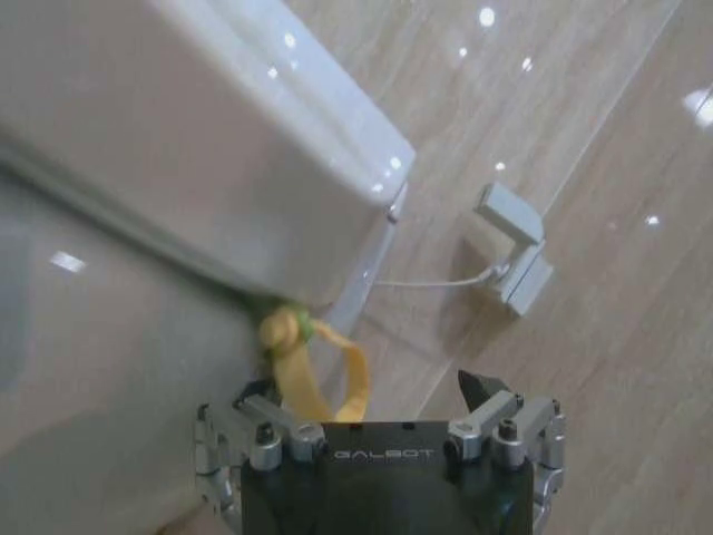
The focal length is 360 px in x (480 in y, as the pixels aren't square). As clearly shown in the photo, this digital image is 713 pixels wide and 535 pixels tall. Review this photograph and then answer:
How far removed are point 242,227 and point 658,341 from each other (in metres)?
0.469

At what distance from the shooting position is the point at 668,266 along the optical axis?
0.444m

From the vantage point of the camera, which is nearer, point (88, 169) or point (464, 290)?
point (88, 169)

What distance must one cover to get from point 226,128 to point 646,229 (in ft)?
1.975

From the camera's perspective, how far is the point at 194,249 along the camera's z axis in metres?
0.124

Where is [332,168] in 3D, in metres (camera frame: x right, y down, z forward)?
(-0.012, -0.036, 0.161)

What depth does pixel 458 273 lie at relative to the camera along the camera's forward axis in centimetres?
78.2

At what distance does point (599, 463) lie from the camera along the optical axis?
38.7 centimetres

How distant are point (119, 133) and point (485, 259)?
0.771 metres

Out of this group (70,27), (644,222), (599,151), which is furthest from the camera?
(599,151)

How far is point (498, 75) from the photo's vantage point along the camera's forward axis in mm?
775

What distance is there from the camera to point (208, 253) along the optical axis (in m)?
0.129

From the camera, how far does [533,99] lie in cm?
78.5

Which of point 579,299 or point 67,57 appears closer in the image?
point 67,57

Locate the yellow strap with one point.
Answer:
[303, 367]

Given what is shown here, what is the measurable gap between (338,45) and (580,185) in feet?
1.772

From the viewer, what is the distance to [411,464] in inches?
5.02

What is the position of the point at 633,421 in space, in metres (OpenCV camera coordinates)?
(0.289, 0.114, 0.379)
